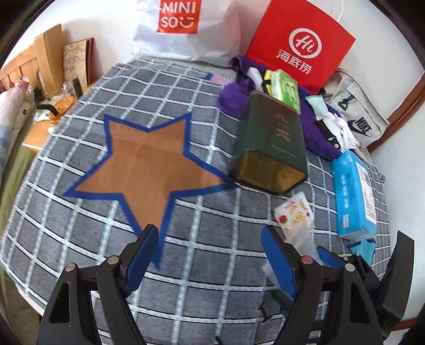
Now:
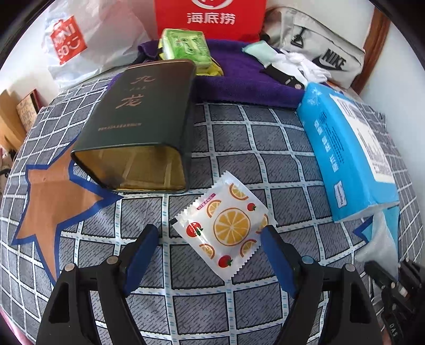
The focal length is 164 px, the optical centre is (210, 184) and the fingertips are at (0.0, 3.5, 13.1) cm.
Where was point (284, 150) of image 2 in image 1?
[322, 187]
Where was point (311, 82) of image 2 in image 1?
[348, 150]
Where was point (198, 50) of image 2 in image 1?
[295, 100]
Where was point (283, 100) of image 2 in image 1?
[327, 154]
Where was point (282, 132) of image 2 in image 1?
[323, 175]
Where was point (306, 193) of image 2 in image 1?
[329, 215]
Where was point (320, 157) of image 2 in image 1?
[338, 197]
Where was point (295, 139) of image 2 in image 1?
[328, 182]
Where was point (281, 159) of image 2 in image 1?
[320, 192]
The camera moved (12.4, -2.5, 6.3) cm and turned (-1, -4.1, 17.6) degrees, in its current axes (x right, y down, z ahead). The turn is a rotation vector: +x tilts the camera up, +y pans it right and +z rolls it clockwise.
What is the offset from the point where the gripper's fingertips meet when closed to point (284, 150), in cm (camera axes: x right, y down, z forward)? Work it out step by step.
Same point in image 1: (322, 187)
Lens distortion: too large to triangulate
Estimated depth ≈ 15.8 cm
Right of the camera ≈ 7.9 cm
Down from the camera ≈ -3.6 cm
Offset = (right, down, depth) - fingertips = (7.9, -3.6, 15.8) - (0.0, 3.5, 13.1) = (7.9, -7.1, 2.7) cm
If I closed now, would that point be between the fingertips? no
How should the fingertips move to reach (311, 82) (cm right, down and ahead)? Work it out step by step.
Same point in image 1: (348, 150)
Lens distortion: too large to triangulate
Estimated depth ≈ 13.9 cm
Right of the camera ≈ 12.1 cm
Down from the camera ≈ -12.2 cm
Offset = (right, down, depth) - fingertips = (12.1, -12.2, 13.9) - (0.0, 3.5, 13.1) = (12.1, -15.7, 0.8) cm
If I closed now, would that point be between the fingertips? no
